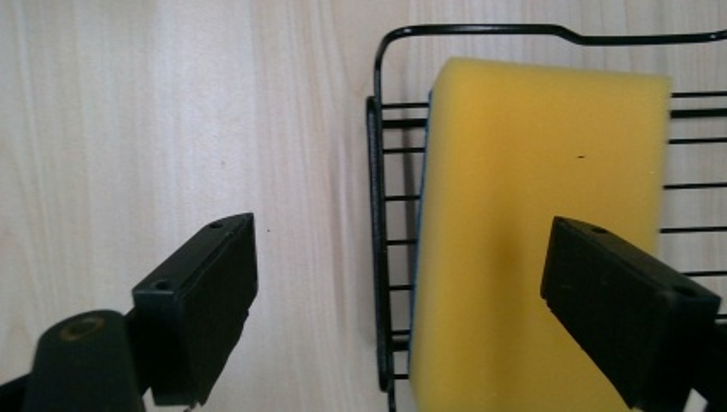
Depth check: which is nearer the camera, the sponge at (x=530, y=224) or the spot at (x=143, y=35)? Reply in plain English.

Pretty sure it's the sponge at (x=530, y=224).

Distance, the spot at (x=429, y=60) to the sponge at (x=530, y=224)? No need to be exact. Reply in plain English.

They're about 101 millimetres apart.

Which of these two is further from the camera: the spot at (x=624, y=60), the spot at (x=451, y=225)? Reply in plain English.

That would be the spot at (x=624, y=60).

Range to the spot at (x=282, y=296)? No need to be exact. Reply in plain English.

179 millimetres.

Relative to the camera, is the spot at (x=100, y=378) farther off than the spot at (x=429, y=60)?

No

